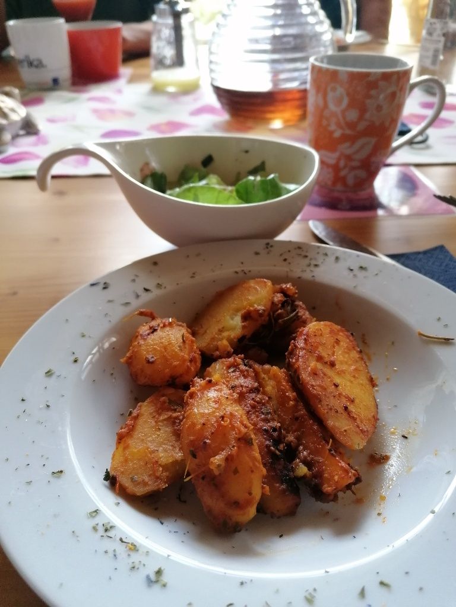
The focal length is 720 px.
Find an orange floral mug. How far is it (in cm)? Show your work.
Position in the image: (359, 118)
Edges: (335, 204), (379, 55)
Span in the image = sqrt((379 - 335)^2 + (204 - 55)^2) = 155 px
True span ≈ 11.6 cm
Distance from the camera = focal length * true span / span in the image = 720 * 11.6 / 155 = 53.9 cm
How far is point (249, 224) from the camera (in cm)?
44.4
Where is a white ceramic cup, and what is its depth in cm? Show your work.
Position in the image: (41, 51)
Edges: (28, 19), (56, 88)
Span in the image = sqrt((56 - 28)^2 + (88 - 19)^2) = 74 px
True span ≈ 8.3 cm
Distance from the camera = focal length * true span / span in the image = 720 * 8.3 / 74 = 80.8 cm
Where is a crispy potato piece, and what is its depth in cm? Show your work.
Position in the image: (263, 434)
Edges: (231, 357), (293, 514)
Span in the image = sqrt((293 - 231)^2 + (514 - 357)^2) = 169 px
True span ≈ 8.3 cm
Distance from the camera = focal length * true span / span in the image = 720 * 8.3 / 169 = 35.4 cm
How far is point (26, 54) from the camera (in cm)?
79.7
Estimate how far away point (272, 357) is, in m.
0.425
